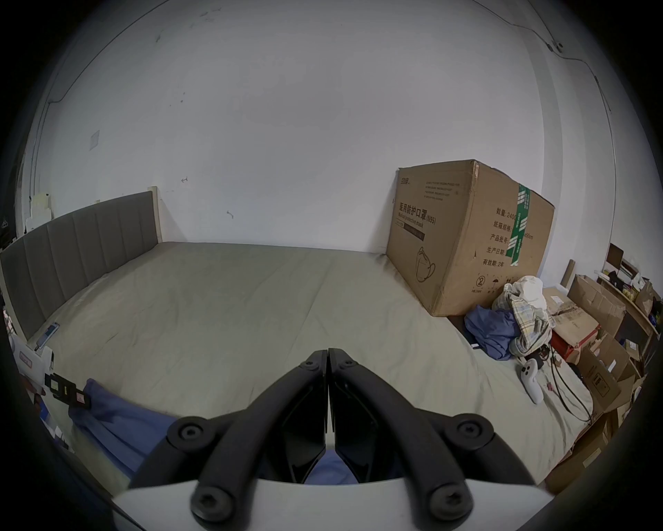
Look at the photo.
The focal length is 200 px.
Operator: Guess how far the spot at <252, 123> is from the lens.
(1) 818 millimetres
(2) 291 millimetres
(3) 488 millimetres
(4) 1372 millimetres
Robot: (1)
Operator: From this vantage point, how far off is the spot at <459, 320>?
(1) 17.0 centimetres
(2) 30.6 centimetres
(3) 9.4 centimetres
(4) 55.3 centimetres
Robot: (4)
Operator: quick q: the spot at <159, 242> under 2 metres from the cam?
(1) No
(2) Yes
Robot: (2)
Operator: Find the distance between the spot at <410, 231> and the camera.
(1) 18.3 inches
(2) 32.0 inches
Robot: (2)
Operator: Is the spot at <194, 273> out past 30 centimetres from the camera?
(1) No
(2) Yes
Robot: (2)
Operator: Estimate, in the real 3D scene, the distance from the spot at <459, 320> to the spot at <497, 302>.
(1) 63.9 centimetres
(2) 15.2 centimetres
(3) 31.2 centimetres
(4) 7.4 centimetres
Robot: (2)
